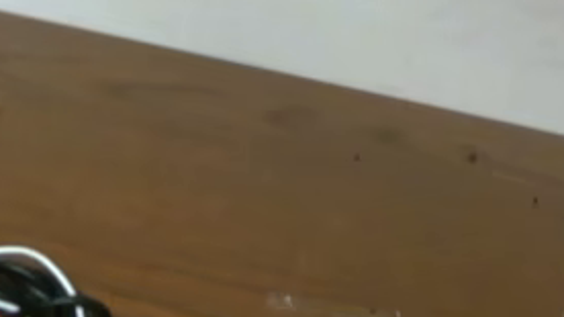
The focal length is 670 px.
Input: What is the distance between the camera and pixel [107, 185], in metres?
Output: Approx. 0.424 metres.
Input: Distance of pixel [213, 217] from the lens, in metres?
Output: Approx. 0.417 metres.
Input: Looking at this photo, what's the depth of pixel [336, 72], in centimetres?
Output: Approx. 63.0 centimetres.
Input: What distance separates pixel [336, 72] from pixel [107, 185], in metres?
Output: Approx. 0.280 metres.
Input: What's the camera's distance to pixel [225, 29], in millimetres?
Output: Approx. 614 millimetres.
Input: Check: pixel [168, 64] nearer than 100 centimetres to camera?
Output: Yes.
